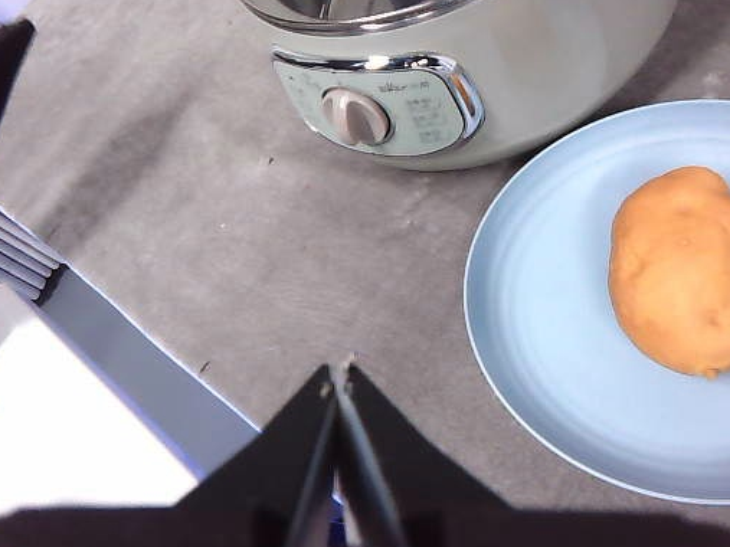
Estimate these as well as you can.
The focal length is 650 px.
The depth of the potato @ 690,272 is 27.0 centimetres.
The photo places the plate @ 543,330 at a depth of 33.9 centimetres.
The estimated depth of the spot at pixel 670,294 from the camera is 27.3 centimetres.
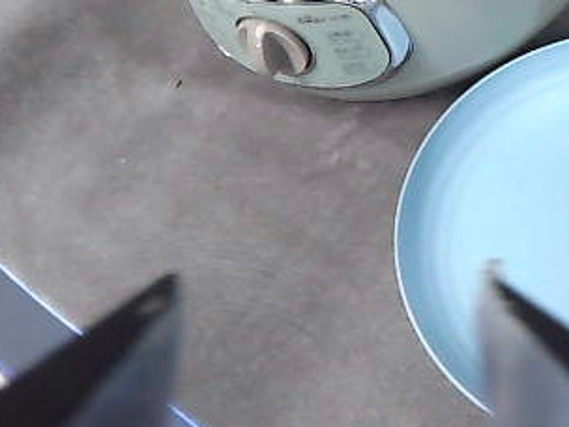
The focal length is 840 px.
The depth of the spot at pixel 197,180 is 49.5 centimetres.
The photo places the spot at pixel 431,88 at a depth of 42.8 centimetres.
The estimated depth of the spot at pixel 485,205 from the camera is 41.2 centimetres.
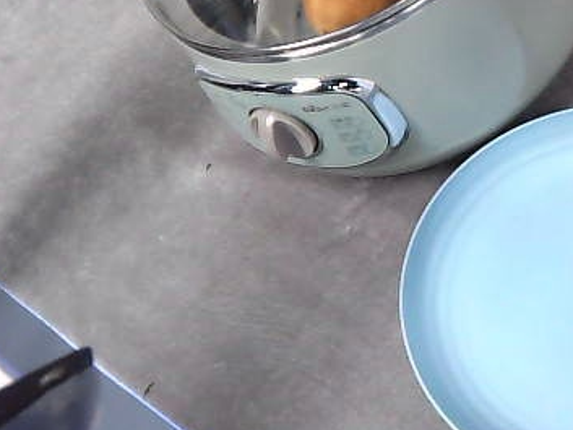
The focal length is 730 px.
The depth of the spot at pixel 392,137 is 37.6 centimetres.
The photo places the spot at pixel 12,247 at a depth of 58.5 centimetres.
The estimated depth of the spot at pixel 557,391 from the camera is 34.7 centimetres.
